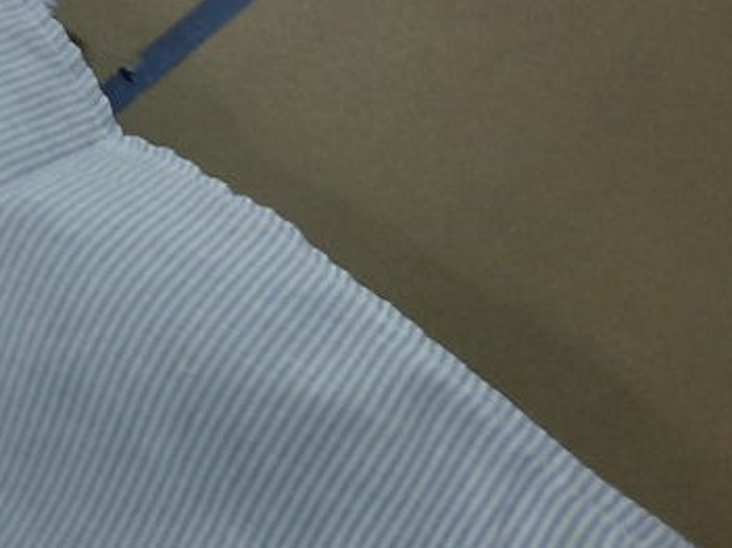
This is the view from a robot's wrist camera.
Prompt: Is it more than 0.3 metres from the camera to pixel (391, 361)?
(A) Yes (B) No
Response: B

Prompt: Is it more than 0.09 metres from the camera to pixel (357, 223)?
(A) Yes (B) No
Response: A

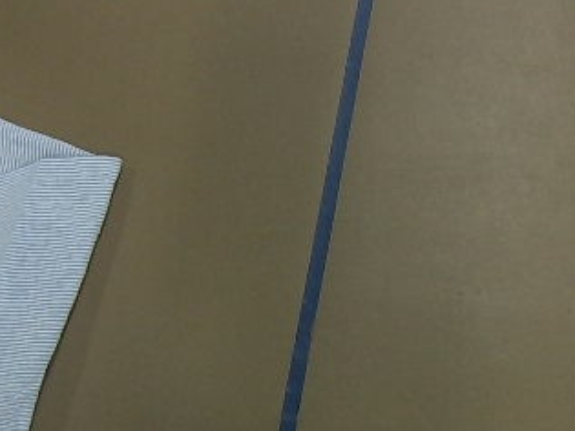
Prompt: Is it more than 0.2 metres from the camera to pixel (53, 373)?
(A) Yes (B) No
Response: A

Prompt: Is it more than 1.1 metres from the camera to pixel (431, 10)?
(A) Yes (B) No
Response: B

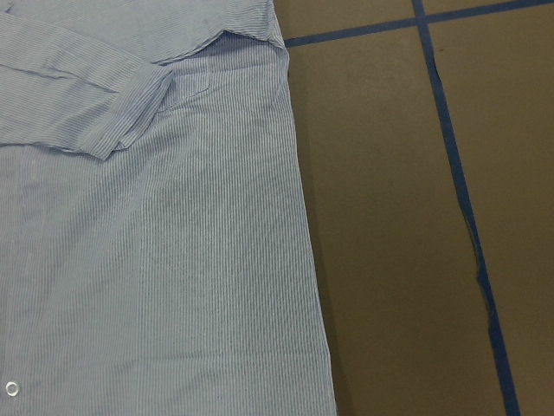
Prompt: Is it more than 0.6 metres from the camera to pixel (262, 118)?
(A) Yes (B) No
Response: B

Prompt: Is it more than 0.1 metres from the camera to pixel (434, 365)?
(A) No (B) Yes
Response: B

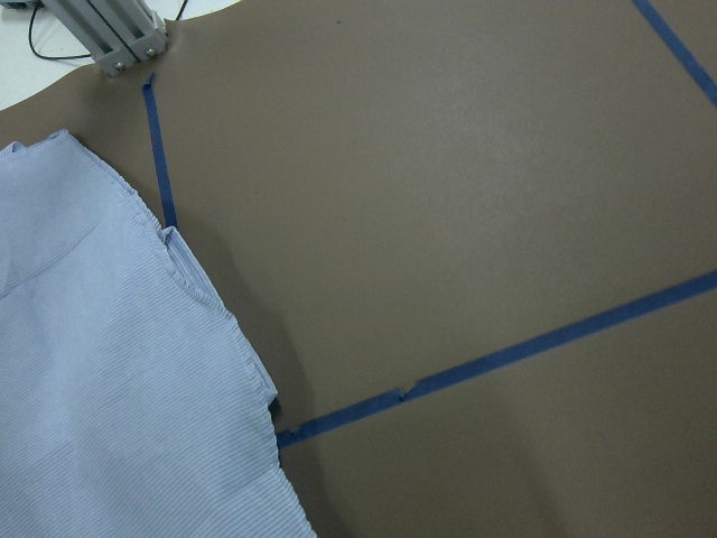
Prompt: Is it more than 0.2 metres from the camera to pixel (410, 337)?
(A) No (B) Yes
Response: B

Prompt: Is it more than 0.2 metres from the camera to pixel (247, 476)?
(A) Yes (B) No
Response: A

